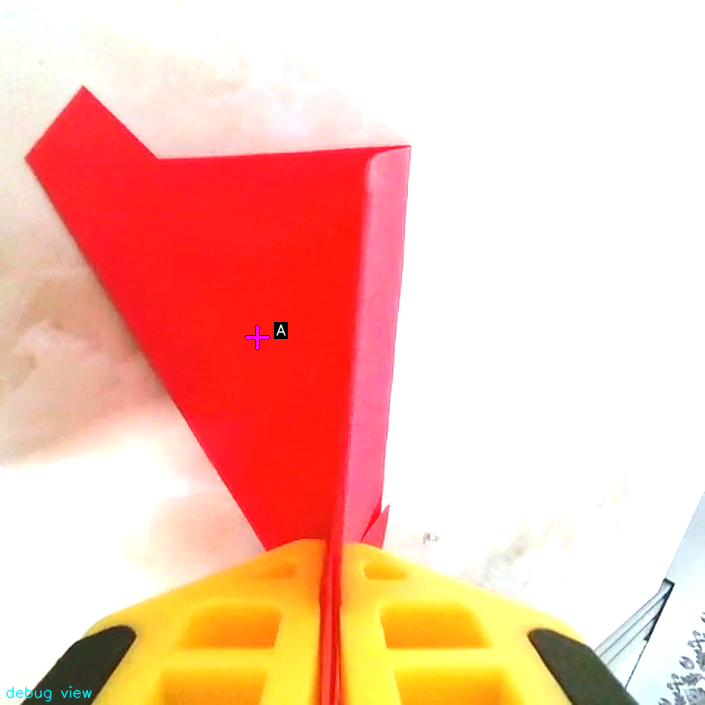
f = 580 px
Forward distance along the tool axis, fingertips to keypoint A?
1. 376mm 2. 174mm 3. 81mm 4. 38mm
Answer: 4.
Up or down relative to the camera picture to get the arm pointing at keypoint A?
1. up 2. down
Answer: 1.
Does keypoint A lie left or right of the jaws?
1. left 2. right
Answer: 1.
